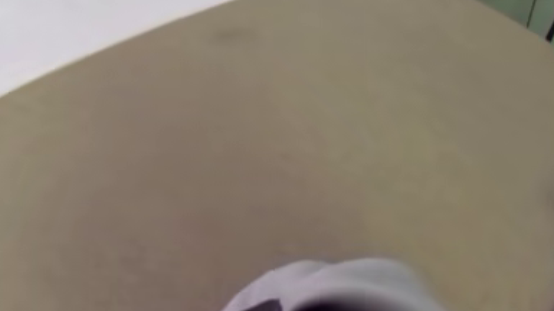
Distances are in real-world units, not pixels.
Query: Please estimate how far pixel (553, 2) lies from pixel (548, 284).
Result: 139.5 centimetres
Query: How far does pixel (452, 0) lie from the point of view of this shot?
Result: 50.8 centimetres
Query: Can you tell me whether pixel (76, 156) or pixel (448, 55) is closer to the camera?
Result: pixel (76, 156)
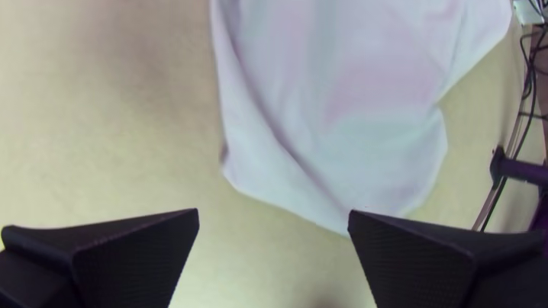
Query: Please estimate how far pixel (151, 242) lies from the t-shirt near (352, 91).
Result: 16.8 centimetres
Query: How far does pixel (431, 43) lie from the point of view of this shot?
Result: 20.8 centimetres
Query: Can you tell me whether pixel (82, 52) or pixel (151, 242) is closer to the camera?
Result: pixel (151, 242)
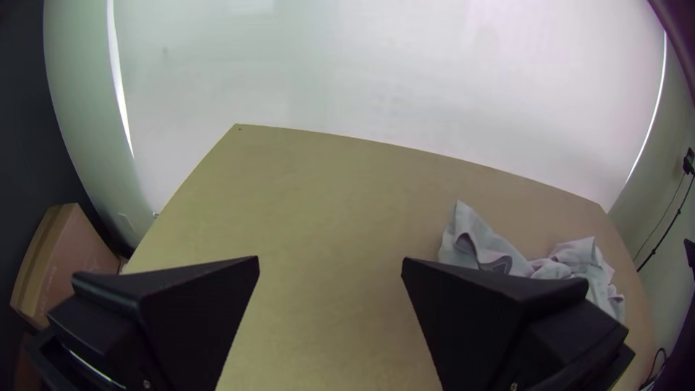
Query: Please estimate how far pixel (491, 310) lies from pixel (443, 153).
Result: 55.1 centimetres
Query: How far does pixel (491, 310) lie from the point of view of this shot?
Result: 4.8 centimetres
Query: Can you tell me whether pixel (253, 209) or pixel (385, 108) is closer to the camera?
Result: pixel (253, 209)
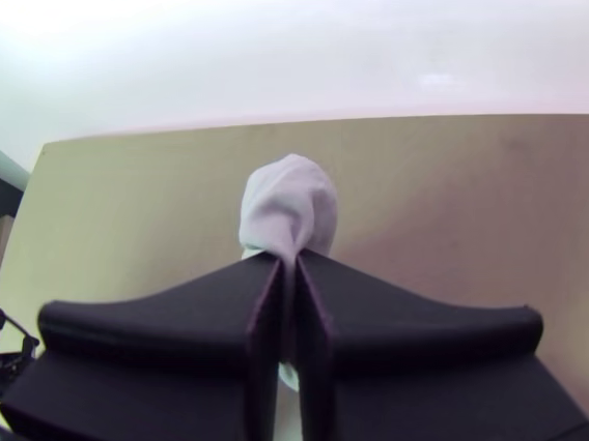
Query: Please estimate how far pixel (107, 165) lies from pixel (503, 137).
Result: 57.8 centimetres
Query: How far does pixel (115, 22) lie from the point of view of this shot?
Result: 33.2 centimetres
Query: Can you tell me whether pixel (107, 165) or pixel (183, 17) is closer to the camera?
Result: pixel (183, 17)
